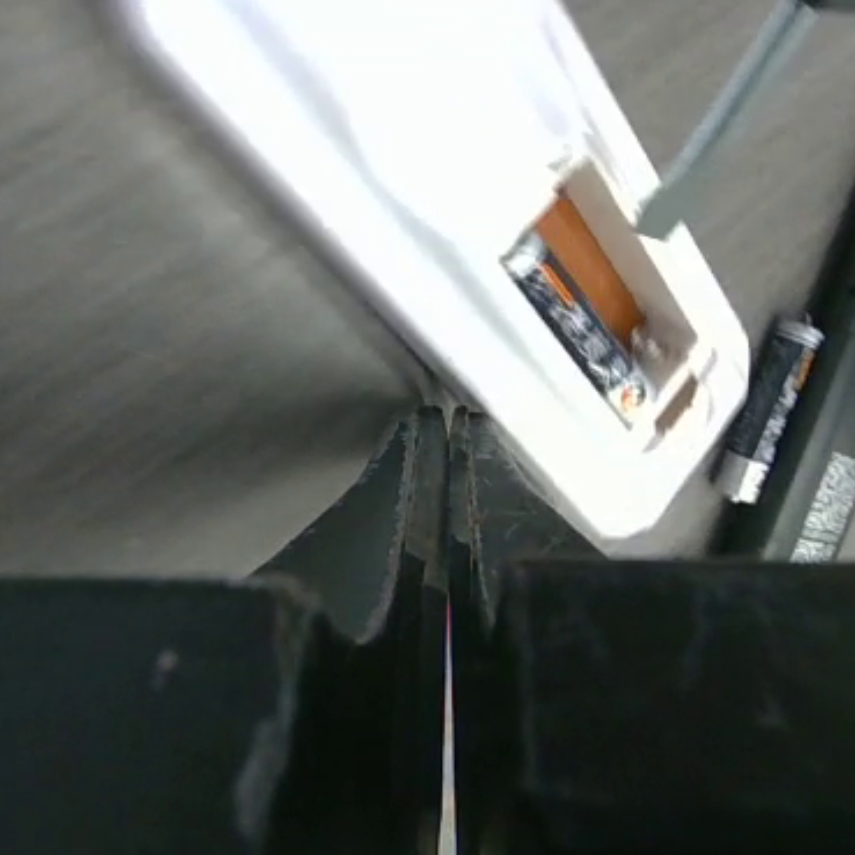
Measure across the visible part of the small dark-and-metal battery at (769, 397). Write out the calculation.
Physical size ≈ 4.3 cm
Edges: (728, 499), (800, 321)
Size in pixels = sqrt((800 - 728)^2 + (499 - 321)^2) = 192 px
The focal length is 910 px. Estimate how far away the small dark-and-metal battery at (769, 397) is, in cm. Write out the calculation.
Distance = focal length * physical size / size in pixels = 910 * 4.3 / 192 = 20.4 cm
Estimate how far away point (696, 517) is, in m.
0.211
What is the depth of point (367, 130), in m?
0.121
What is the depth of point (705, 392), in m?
0.172
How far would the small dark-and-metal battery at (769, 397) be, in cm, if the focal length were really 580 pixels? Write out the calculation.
Distance = focal length * physical size / size in pixels = 580 * 4.3 / 192 = 13.0 cm
